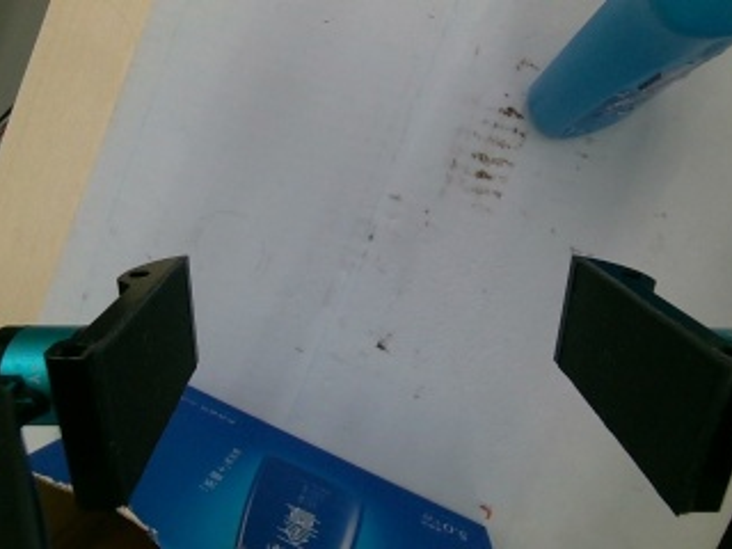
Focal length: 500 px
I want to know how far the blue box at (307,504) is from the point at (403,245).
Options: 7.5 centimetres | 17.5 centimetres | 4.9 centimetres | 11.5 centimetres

17.5 centimetres

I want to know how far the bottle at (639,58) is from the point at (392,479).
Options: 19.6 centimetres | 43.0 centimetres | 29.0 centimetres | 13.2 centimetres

29.0 centimetres

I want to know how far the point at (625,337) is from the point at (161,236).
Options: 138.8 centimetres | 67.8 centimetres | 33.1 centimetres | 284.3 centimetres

33.1 centimetres

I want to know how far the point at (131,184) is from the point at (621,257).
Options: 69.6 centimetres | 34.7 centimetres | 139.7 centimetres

34.7 centimetres

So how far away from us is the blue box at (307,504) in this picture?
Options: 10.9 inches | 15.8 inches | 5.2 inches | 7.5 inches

10.9 inches

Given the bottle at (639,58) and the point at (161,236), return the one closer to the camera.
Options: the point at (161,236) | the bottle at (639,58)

the bottle at (639,58)

